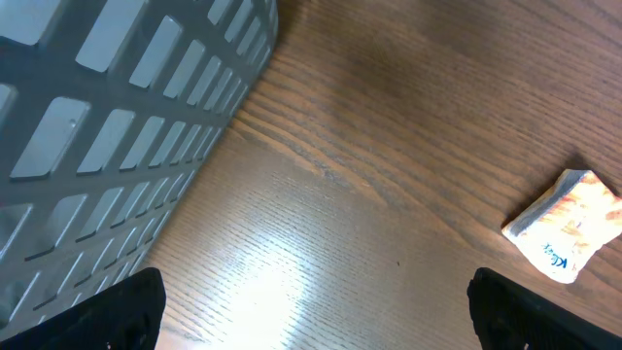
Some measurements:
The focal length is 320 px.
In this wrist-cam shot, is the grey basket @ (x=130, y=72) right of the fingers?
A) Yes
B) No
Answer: B
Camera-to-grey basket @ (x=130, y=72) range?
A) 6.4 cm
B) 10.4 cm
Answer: B
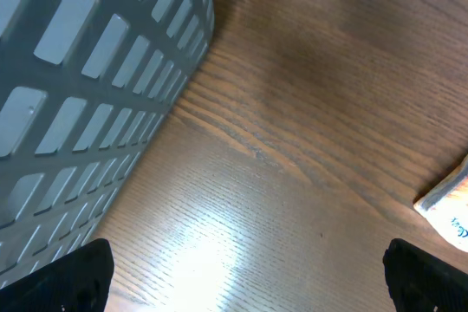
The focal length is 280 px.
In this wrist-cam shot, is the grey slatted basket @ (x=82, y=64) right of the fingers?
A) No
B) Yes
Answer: A
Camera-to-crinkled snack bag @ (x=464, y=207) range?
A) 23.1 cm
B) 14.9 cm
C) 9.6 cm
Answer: A
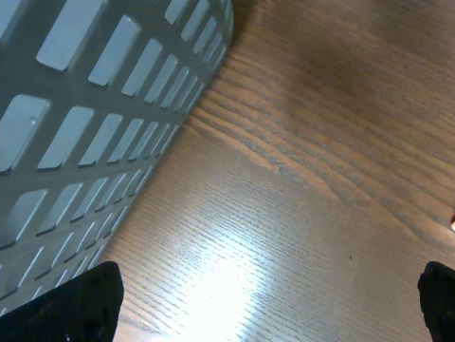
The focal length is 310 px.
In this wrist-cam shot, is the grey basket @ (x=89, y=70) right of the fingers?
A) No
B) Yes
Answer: A
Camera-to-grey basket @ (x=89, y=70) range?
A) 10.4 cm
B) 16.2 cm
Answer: A
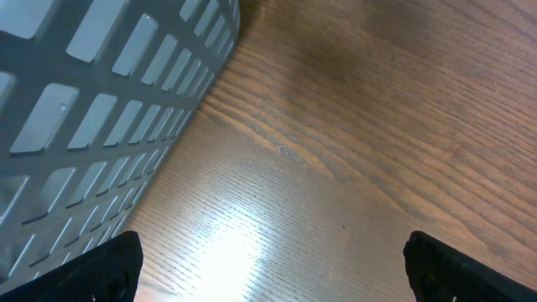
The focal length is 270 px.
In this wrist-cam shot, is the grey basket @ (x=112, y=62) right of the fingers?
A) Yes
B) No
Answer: B
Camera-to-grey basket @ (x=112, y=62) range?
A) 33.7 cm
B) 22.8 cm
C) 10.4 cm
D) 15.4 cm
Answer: C
